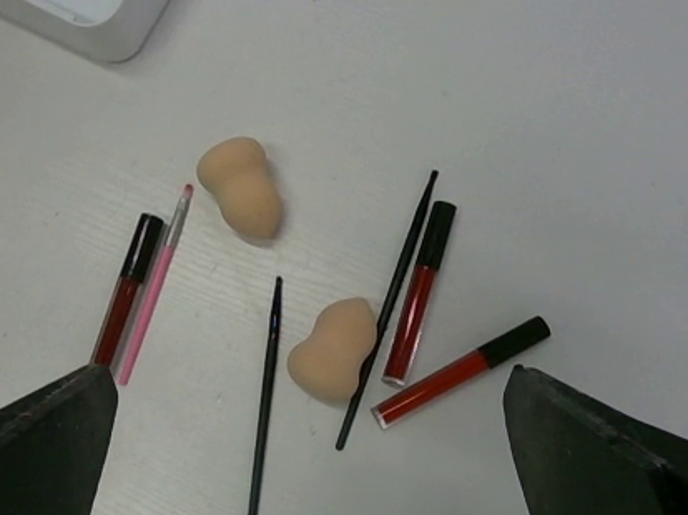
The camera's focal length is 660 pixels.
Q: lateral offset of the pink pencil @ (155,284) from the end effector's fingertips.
0.084 m left.
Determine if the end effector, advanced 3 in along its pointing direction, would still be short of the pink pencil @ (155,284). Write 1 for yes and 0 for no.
1
